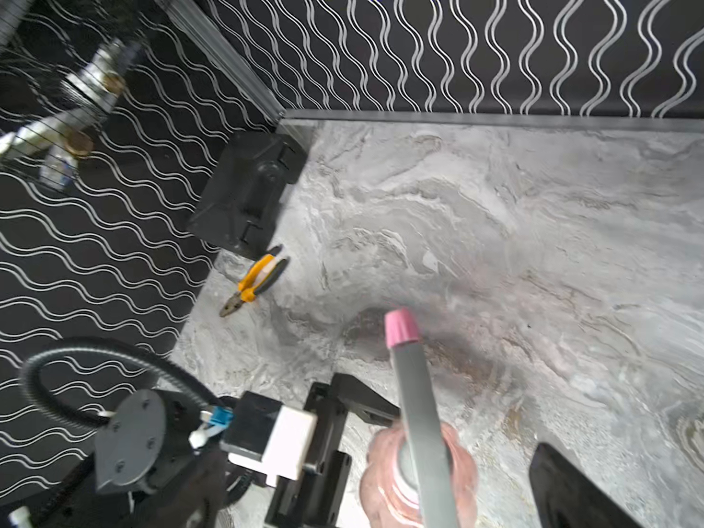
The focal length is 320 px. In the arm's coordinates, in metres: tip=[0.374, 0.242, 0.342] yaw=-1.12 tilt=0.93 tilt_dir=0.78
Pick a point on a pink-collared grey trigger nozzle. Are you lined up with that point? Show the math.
Pink-collared grey trigger nozzle: at (424, 440)
Spot straight below the gripper: (411, 457)
Gap right in the picture ≈ 0.005 m
Gap up in the picture ≈ 0.005 m
Picture right, in the arm's axes = (cos(yaw), sin(yaw)) = (cos(-1.12), sin(-1.12)) = (0.436, -0.900)
Picture up, in the arm's axes = (-sin(yaw), cos(yaw)) = (0.900, 0.436)
Move = gap right × picture right + gap up × picture up = 0.005 × (0.436, -0.900) + 0.005 × (0.900, 0.436) = (0.007, -0.002) m
Target = tip + move = (0.374, 0.242) + (0.007, -0.002) = (0.381, 0.240) m
Length of the move = √(0.007² + (-0.002)²) = 0.007 m
Lined up (within 0.02 m)? 0.007 < 0.02, so yes
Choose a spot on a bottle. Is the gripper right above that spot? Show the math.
Bottle: at (433, 516)
Spot straight below the gripper: (411, 457)
Gap right in the picture ≈ 0.006 m
Gap up in the picture ≈ -0.017 m
Picture right, in the arm's axes = (cos(yaw), sin(yaw)) = (cos(-1.12), sin(-1.12)) = (0.436, -0.900)
Picture up, in the arm's axes = (-sin(yaw), cos(yaw)) = (0.900, 0.436)
Move = gap right × picture right + gap up × picture up = 0.006 × (0.436, -0.900) + (-0.017) × (0.900, 0.436) = (-0.013, -0.013) m
Target = tip + move = (0.374, 0.242) + (-0.013, -0.013) = (0.361, 0.229) m
Length of the move = √((-0.013)² + (-0.013)²) = 0.018 m
Lined up (within 0.02 m)? 0.018 < 0.02, so yes
